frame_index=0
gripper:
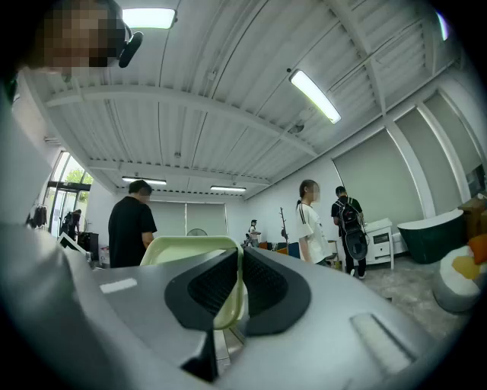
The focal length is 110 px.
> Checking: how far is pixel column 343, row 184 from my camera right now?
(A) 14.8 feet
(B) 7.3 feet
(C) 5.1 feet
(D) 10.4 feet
B
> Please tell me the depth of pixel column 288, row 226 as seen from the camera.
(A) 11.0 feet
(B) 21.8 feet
A
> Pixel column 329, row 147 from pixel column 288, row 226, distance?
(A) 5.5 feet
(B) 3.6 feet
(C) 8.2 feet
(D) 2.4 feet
C
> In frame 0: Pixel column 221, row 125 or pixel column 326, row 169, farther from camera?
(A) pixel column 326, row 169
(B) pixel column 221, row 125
A
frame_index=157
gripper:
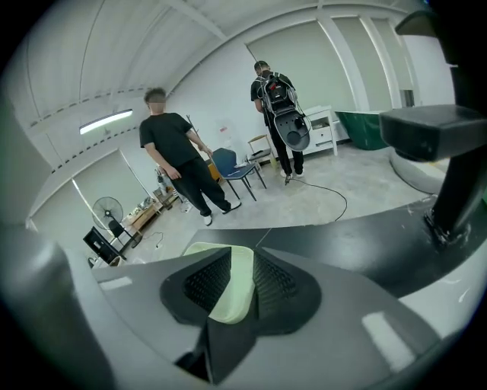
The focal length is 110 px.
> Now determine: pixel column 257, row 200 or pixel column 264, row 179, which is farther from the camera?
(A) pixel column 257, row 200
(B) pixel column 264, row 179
B
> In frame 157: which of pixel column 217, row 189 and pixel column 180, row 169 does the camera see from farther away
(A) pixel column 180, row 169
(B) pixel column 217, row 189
B
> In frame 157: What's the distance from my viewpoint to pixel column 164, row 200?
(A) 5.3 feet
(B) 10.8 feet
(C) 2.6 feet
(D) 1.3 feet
B
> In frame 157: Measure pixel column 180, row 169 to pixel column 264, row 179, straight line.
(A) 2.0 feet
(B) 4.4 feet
B
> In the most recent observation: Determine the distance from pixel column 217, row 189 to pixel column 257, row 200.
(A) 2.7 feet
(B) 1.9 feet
B
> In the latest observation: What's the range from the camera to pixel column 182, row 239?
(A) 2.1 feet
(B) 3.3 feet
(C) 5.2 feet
C
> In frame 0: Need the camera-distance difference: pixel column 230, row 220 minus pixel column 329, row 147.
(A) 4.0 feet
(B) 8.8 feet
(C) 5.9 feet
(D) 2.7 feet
B
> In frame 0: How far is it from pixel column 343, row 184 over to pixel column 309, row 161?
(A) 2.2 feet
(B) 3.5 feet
B
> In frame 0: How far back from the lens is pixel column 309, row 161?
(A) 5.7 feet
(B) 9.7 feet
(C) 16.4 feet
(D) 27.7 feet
B
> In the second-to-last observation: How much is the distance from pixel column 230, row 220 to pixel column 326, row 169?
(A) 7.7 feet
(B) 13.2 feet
B
